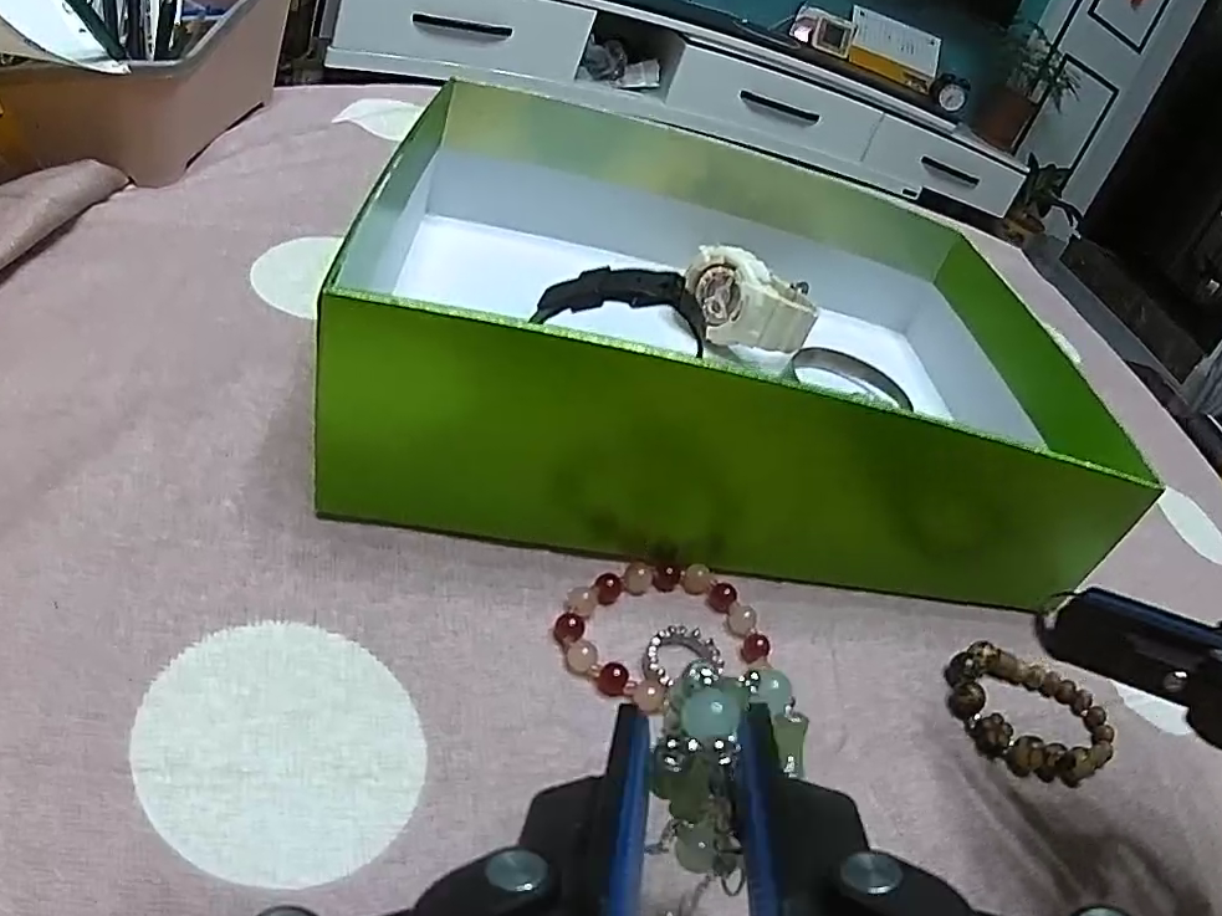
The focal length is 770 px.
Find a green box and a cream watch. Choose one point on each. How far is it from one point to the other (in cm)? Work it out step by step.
Green box: at (485, 424), depth ≈ 18.4 cm
Cream watch: at (747, 306), depth ≈ 31.1 cm
Gap in the image plane ≈ 10.1 cm
Depth gap = 31.1 − 18.4 = 12.7 cm
Straight-line distance = √(gap in the image plane² + depth gap²) = √(10.1² + 12.7²) = 16.2 cm
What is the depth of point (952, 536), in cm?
23.9
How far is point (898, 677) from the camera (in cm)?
23.5
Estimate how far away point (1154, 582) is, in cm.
34.5
